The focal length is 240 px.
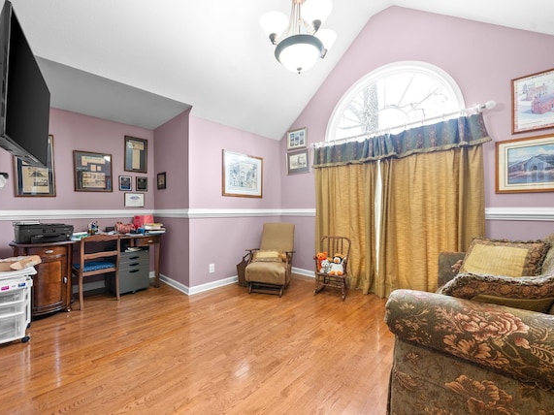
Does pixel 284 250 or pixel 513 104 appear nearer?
pixel 513 104

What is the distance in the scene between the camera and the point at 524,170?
91.6 inches

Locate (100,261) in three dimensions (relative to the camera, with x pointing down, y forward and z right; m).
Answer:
(0.69, 2.96, -2.27)

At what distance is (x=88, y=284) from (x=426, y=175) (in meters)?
4.37

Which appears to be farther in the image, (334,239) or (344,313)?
(334,239)

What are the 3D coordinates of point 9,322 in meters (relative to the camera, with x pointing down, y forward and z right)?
(0.93, 1.84, -2.18)

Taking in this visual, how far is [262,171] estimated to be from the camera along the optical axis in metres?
3.91

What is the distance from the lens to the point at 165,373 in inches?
62.4

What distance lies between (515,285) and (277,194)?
131 inches

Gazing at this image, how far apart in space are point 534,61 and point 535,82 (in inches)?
7.6

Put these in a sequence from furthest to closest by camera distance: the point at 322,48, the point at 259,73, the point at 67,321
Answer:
the point at 259,73, the point at 67,321, the point at 322,48

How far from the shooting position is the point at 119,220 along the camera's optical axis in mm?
3360

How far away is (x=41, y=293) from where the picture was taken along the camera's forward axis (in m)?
2.22

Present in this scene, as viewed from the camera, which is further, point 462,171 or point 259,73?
point 259,73

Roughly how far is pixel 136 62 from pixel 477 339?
3228 millimetres

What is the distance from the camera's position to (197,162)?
3124 millimetres

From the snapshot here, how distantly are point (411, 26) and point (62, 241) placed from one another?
180 inches

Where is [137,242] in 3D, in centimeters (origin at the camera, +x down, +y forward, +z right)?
(46, 303, -183)

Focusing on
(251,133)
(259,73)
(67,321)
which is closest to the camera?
(67,321)

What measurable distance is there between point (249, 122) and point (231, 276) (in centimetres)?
232

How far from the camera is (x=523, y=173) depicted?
2334 millimetres

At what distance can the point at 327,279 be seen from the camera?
3.38m

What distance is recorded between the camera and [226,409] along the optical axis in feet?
4.33
